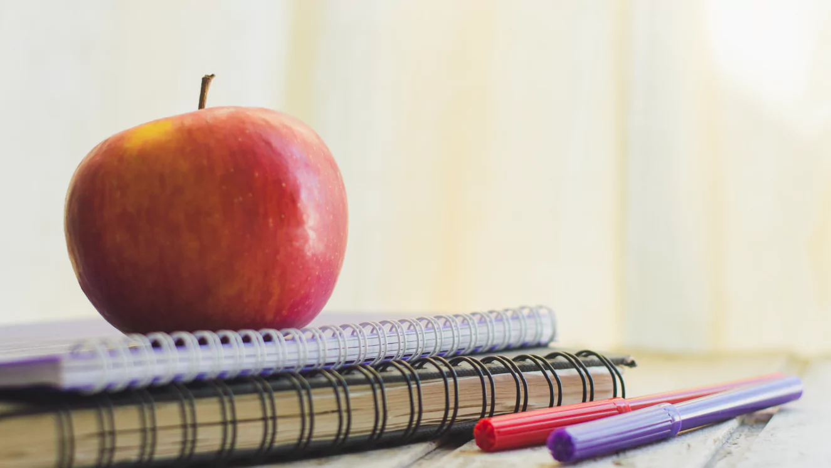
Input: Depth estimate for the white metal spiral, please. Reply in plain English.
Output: It's roughly 0.309 metres from the lens.
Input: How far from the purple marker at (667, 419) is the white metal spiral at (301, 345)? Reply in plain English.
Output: 0.110 metres or so.
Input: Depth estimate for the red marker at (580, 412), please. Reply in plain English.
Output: It's roughly 0.320 metres from the lens.
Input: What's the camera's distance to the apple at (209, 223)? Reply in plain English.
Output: About 0.338 metres from the camera.
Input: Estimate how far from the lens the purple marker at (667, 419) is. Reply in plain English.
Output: Looks like 0.324 metres.
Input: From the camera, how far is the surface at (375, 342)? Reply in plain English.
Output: 0.328 metres, roughly.
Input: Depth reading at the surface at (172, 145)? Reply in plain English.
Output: 0.345 metres from the camera.
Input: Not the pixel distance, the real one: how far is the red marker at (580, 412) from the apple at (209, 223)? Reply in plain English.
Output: About 0.126 metres.
